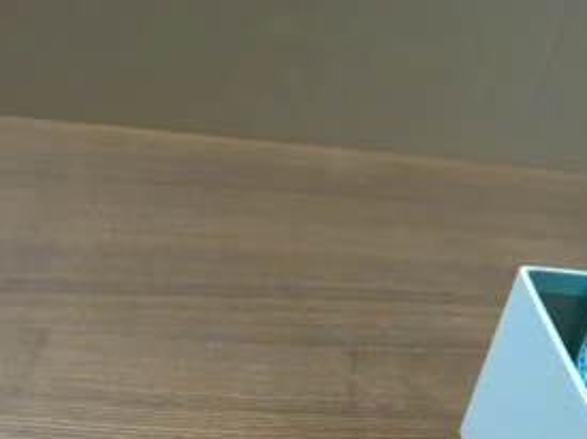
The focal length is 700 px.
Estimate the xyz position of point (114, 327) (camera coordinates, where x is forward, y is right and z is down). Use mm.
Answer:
(376, -97, 59)

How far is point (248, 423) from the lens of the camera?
0.330 m

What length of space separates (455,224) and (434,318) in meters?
0.129

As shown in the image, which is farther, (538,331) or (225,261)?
(225,261)

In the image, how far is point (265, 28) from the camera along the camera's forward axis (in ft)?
1.858

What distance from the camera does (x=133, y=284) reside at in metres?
0.413

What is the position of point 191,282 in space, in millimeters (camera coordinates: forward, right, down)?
(423, -62, 38)

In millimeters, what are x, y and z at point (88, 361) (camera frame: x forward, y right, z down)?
(351, -103, 72)

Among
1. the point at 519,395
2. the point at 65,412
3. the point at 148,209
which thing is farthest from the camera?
the point at 148,209

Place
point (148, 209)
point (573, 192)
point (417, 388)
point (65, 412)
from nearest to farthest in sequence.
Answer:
point (65, 412) < point (417, 388) < point (148, 209) < point (573, 192)

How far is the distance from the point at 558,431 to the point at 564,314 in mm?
71

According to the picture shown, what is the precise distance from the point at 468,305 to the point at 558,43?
0.906ft

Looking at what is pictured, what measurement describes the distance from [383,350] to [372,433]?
0.213ft

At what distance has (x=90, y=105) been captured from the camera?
0.592 meters

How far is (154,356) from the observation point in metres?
0.360

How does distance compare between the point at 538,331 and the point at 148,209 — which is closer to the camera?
the point at 538,331

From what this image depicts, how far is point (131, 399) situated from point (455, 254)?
259 mm

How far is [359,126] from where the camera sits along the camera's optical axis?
61.5 cm

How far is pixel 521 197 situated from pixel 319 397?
320 millimetres

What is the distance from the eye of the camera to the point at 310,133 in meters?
0.615

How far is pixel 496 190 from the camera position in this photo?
23.44 inches

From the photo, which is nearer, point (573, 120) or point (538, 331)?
point (538, 331)

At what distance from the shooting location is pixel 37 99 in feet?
1.922
